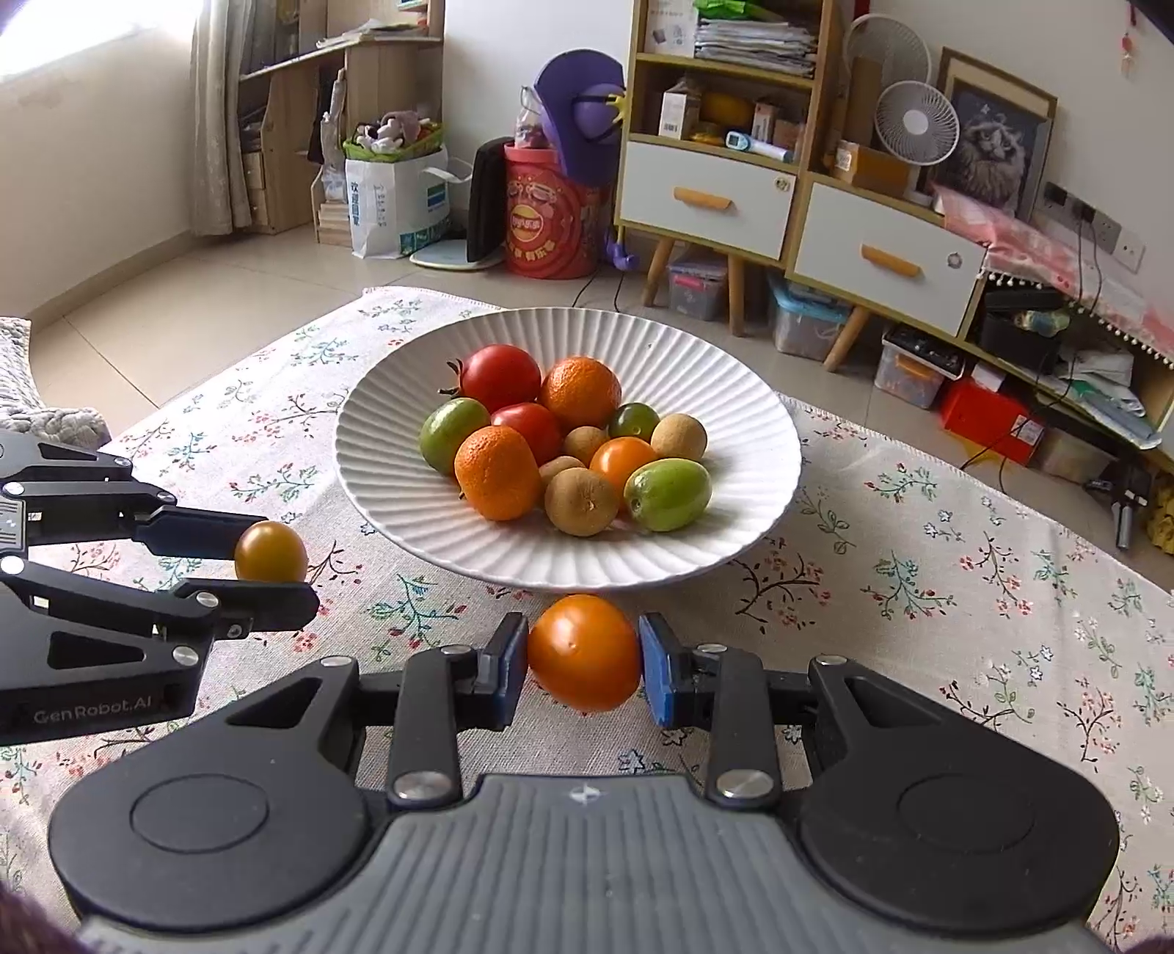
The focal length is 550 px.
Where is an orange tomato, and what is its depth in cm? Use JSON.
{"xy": [580, 647], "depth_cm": 12.2}
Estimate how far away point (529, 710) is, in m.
0.174
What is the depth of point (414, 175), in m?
1.234
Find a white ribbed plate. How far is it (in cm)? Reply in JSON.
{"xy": [666, 369], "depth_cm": 28.7}
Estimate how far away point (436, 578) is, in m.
0.214
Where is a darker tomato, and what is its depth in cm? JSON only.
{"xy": [532, 419], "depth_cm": 23.2}
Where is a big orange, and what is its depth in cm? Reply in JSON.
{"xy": [495, 468], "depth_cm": 19.5}
